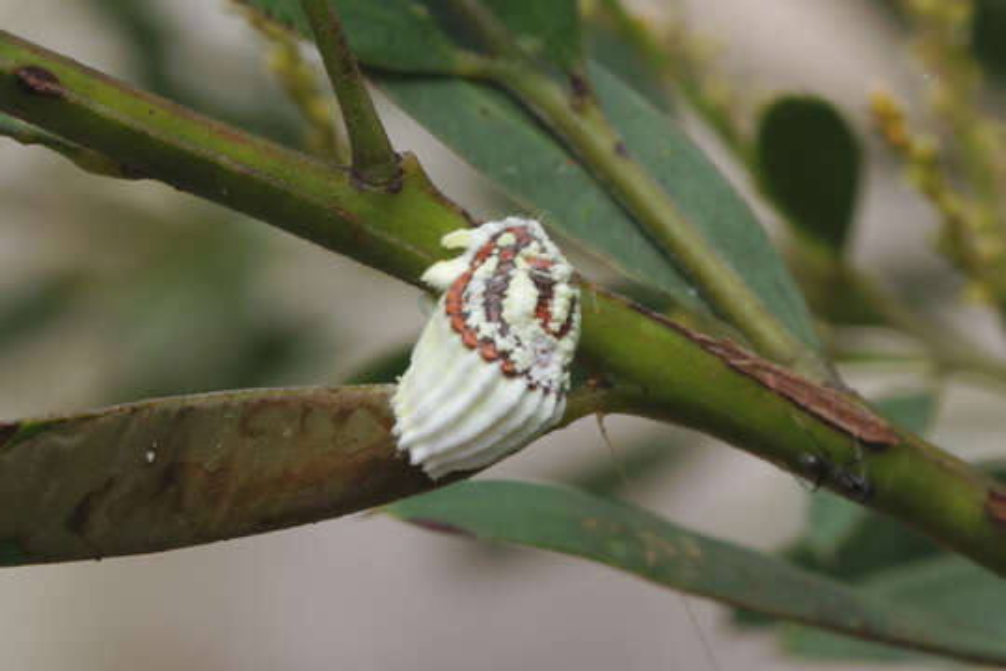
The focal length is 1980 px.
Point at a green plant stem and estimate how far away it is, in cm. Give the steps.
Pixel: (660, 215)
Edges: (507, 62), (816, 379)
Apparent span = sqrt((816 - 507)**2 + (379 - 62)**2) = 443 px
True span ~ 1.7 cm
Depth = focal length * true span / apparent span = 1980 * 1.7 / 443 = 7.6 cm
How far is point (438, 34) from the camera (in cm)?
8.0
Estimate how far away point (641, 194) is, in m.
0.078
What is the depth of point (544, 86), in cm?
8.0
